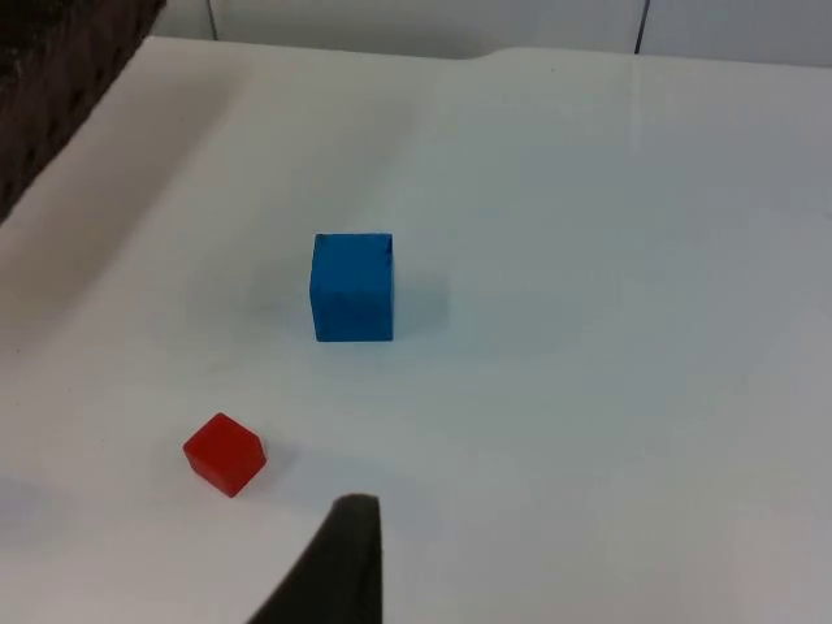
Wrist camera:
- Shove the small blue block at [351, 285] away from the red block at [224, 451]: does it go right or left in this picture?
- right
- Someone behind the camera has a finger on the small blue block at [351, 285]. Should I tell them to slide it left or right to reach the red block at [224, 451]?
- left
